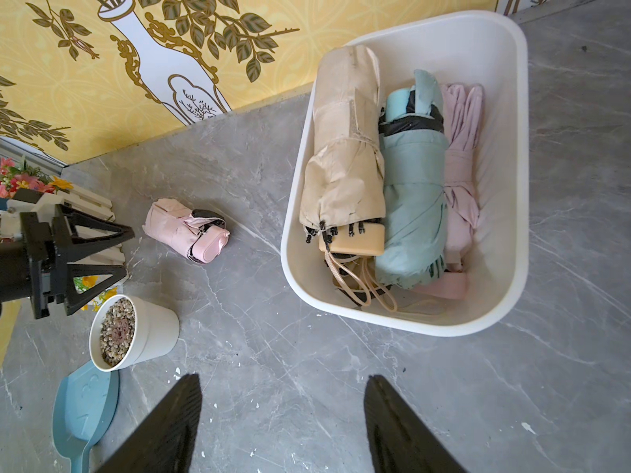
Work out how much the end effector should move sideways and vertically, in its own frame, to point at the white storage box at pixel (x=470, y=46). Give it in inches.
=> It's 6.3 in right and 4.8 in up in the gripper's frame.
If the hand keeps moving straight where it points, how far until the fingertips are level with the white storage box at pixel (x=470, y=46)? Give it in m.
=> The white storage box at pixel (x=470, y=46): 0.208 m.
